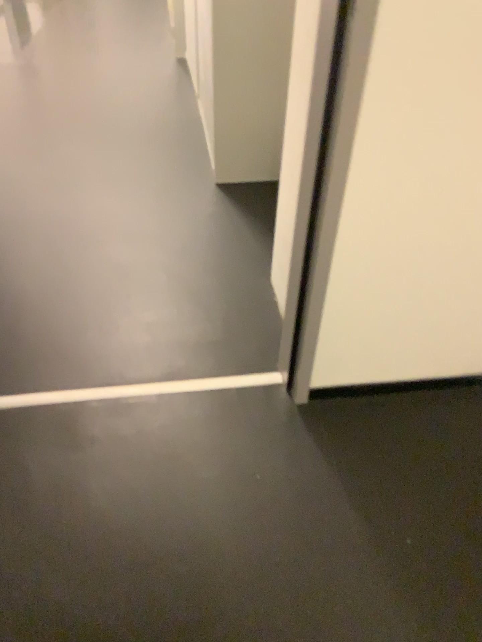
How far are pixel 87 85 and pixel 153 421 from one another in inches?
113

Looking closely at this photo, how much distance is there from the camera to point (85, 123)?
2.98 m

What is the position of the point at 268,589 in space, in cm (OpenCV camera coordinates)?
(6, 56, 107)

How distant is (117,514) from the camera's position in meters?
1.19

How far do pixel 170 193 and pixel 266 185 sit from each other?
447mm

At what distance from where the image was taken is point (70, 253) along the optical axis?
1.98 metres

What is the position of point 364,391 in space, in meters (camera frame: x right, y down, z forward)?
(0.35, 0.22, 1.48)

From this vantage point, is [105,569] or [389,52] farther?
[105,569]

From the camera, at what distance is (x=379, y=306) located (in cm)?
127

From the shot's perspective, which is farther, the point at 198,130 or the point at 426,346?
the point at 198,130

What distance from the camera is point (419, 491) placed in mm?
1253

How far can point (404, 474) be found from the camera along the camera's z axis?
129 cm

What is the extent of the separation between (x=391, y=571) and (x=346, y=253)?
68cm

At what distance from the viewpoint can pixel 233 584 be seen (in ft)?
3.54

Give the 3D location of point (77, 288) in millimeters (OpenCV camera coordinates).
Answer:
(-559, -89, 1812)

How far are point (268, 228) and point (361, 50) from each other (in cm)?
132

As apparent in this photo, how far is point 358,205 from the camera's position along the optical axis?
108 centimetres

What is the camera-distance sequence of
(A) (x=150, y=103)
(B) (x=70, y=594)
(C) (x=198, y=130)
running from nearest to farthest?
(B) (x=70, y=594), (C) (x=198, y=130), (A) (x=150, y=103)

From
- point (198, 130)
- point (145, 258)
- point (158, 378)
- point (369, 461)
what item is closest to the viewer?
point (369, 461)

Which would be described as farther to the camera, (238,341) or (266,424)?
(238,341)

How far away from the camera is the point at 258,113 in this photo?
7.40 ft

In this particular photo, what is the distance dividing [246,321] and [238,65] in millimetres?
1104

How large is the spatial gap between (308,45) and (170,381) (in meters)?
0.93
